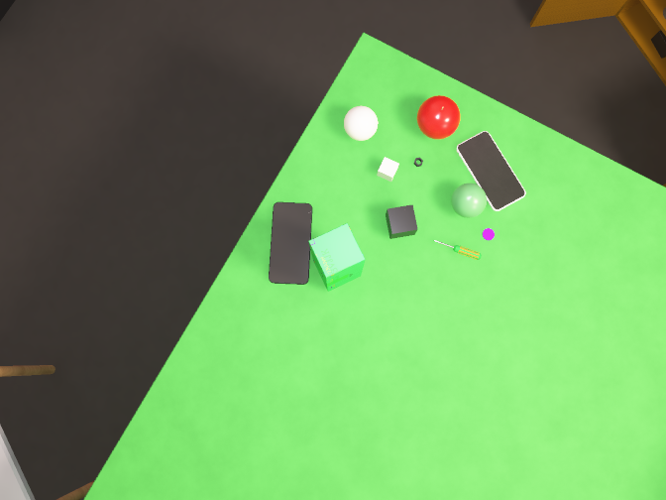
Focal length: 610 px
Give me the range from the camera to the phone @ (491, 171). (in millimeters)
1189 millimetres
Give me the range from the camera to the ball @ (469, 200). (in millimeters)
1120 millimetres
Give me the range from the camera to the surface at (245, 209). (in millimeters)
1984 millimetres
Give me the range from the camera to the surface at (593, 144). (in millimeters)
2016 millimetres
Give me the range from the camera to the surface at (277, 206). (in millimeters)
1179 millimetres
